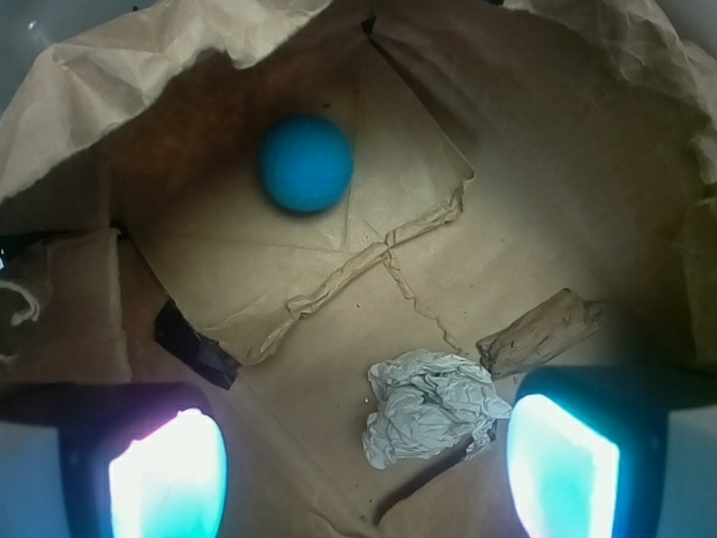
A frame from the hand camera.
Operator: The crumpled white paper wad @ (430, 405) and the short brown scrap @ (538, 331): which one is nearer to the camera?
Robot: the crumpled white paper wad
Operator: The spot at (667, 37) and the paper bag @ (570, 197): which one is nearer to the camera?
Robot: the spot at (667, 37)
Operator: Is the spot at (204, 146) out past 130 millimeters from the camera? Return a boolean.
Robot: true
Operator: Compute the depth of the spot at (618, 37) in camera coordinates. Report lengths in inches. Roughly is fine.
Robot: 3 inches
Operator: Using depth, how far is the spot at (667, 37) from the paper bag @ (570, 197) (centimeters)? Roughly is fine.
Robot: 10 centimeters
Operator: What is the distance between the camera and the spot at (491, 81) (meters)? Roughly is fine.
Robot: 0.16 meters
